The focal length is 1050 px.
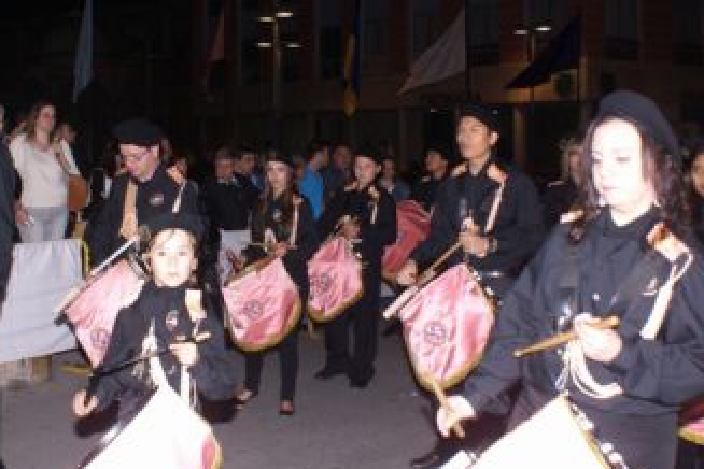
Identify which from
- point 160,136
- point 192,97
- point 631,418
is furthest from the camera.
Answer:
point 192,97

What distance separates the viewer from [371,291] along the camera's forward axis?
9.77 metres

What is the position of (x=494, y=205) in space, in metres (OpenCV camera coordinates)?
(0.93, -0.19, 7.06)

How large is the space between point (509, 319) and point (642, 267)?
0.57 metres

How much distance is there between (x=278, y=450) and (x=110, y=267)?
1788mm

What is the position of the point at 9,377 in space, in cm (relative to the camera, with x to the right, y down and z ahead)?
(-319, 135, 952)

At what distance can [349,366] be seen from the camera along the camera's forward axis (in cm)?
980

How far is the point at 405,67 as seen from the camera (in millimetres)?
38103

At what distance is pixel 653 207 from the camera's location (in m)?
3.51

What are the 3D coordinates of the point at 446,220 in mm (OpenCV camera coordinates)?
(644, -99, 7357)

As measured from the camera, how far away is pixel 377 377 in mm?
10168

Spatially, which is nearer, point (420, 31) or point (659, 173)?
point (659, 173)

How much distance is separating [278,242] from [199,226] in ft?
13.9

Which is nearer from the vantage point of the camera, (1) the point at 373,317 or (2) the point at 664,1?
(1) the point at 373,317

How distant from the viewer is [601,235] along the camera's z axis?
358 cm

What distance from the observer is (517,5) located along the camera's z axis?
3480 cm

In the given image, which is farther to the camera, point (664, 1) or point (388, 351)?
point (664, 1)

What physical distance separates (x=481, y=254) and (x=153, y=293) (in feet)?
9.12

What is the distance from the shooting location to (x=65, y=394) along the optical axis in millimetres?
9080

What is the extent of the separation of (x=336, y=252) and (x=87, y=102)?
22.8ft

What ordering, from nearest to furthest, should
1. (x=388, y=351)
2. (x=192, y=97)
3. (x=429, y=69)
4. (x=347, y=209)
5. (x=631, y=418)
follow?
(x=631, y=418)
(x=347, y=209)
(x=388, y=351)
(x=429, y=69)
(x=192, y=97)

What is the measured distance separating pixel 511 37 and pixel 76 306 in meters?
29.2

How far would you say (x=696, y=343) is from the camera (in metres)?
3.40
